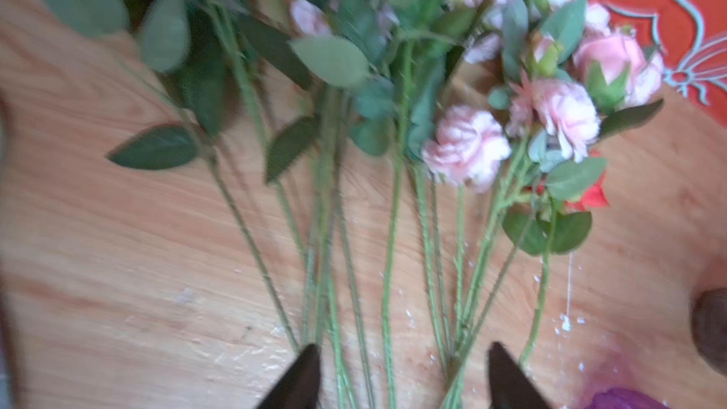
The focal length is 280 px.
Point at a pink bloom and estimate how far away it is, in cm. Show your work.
Position in the image: (468, 150)
Edge pixels: (447, 181), (489, 112)
Size in the image = sqrt((489 - 447)^2 + (181 - 112)^2) = 81 px
Actual size ≈ 6.4 cm
Distance from the camera = focal length * actual size / size in the image = 280 * 6.4 / 81 = 22.1 cm
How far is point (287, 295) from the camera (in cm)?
21.6
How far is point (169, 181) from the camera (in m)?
0.202
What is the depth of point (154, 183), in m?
0.199
